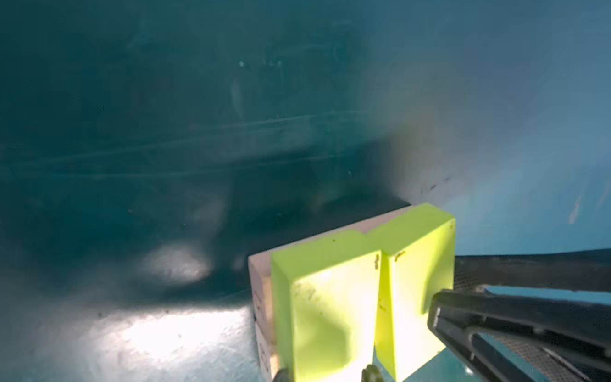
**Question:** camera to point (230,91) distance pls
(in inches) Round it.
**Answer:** Approximately 3 inches.

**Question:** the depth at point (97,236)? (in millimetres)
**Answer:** Approximately 83 millimetres.

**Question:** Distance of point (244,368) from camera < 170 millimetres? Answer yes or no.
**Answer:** Yes.

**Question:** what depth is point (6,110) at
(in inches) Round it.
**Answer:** Approximately 3 inches.

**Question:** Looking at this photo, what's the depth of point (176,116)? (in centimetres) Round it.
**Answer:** Approximately 8 centimetres.

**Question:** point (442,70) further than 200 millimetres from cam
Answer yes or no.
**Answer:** No.

